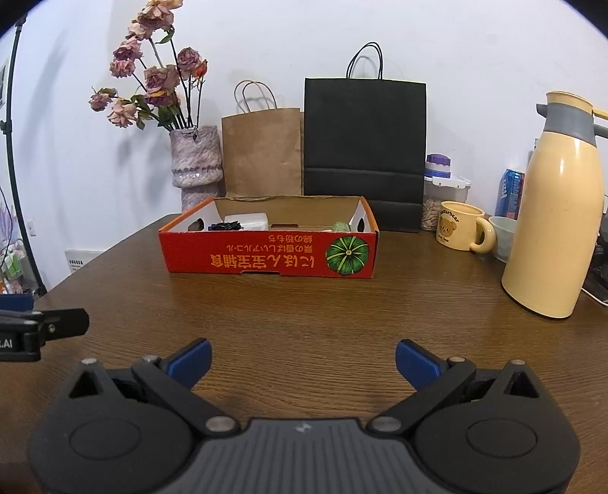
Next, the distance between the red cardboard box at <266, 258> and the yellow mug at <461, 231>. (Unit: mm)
Estimated: 366 mm.
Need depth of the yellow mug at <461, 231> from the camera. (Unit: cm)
About 47.3 cm from the camera.
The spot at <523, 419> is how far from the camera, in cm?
Its depth is about 4.6 cm.
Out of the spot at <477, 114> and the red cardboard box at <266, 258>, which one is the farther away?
The spot at <477, 114>, by depth.
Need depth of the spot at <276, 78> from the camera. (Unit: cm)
About 57.3 cm from the camera.
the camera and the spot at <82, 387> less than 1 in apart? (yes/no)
No
